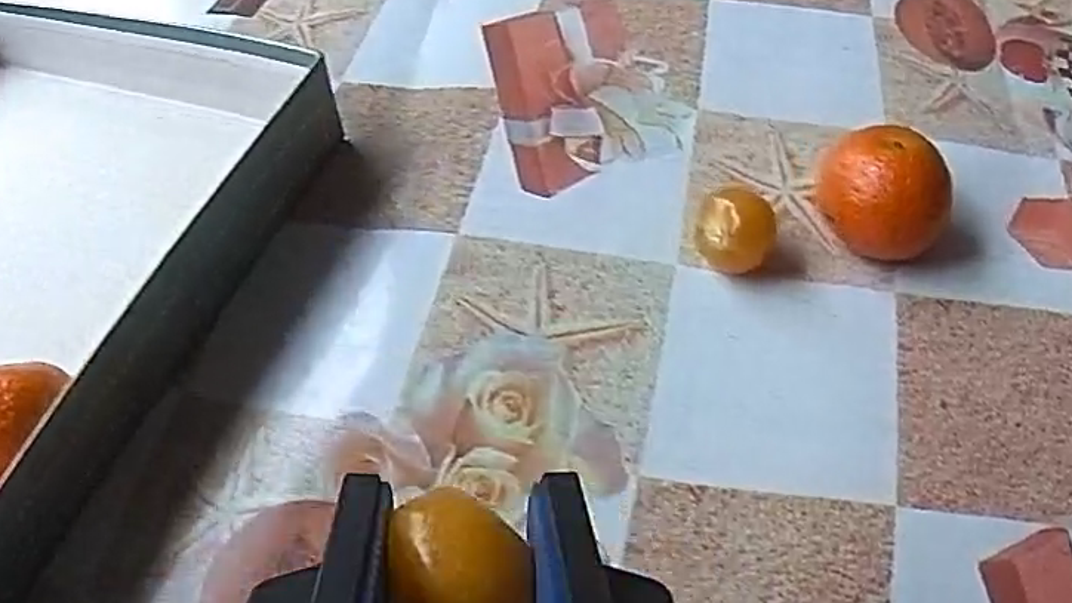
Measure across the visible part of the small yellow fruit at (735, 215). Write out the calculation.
Physical span ~ 2.5 cm
Edges: (735, 182), (735, 276)
Apparent span = 276 - 182 = 94 px
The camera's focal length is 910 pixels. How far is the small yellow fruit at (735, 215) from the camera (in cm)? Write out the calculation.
Distance from the camera = focal length * physical span / apparent span = 910 * 2.5 / 94 = 24.2 cm
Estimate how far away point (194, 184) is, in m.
0.294
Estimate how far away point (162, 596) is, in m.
0.206
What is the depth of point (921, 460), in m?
0.199
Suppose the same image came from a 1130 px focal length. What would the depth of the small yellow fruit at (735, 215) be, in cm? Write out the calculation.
Distance from the camera = focal length * physical span / apparent span = 1130 * 2.5 / 94 = 30.1 cm
